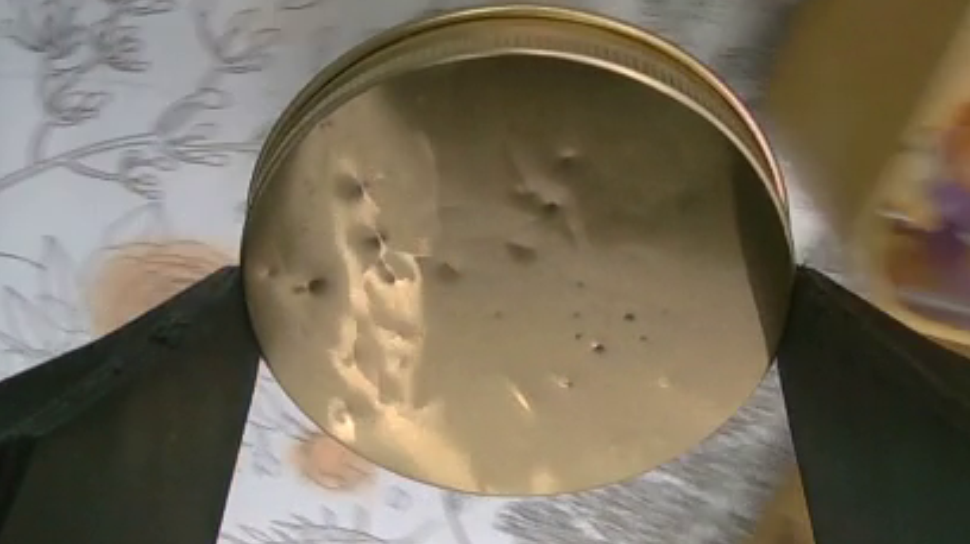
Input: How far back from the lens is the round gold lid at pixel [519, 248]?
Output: 13.1 centimetres
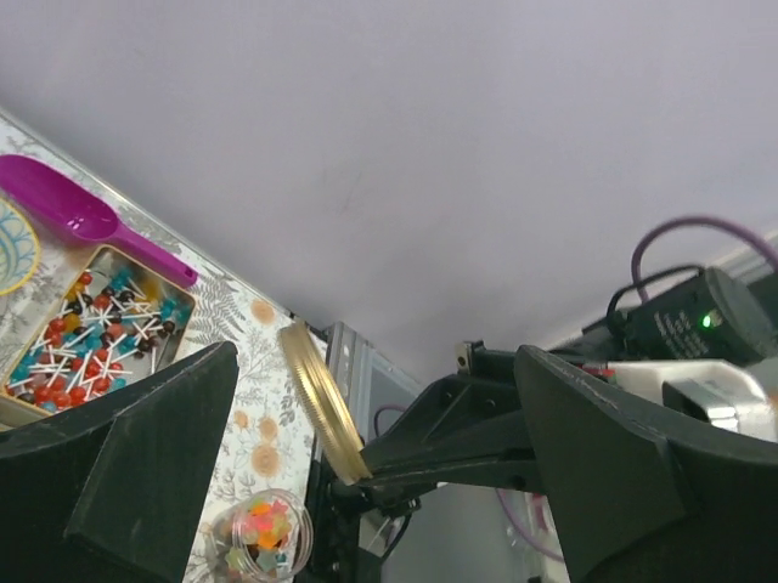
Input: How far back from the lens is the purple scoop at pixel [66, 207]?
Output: 49.2 centimetres
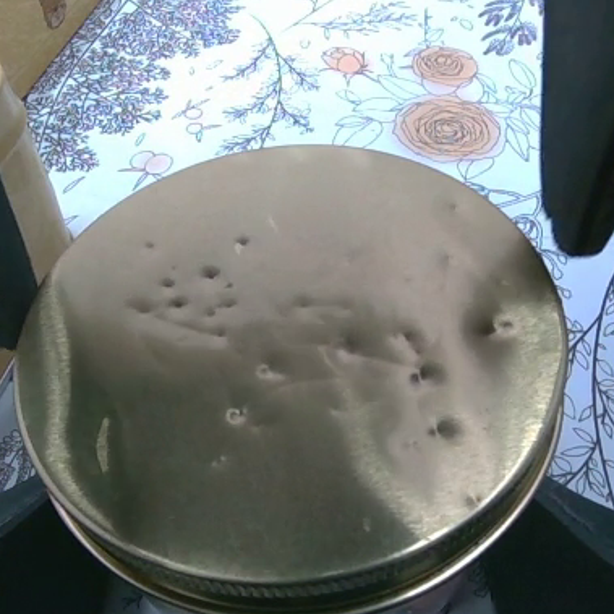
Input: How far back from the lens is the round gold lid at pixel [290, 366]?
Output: 8.8 centimetres
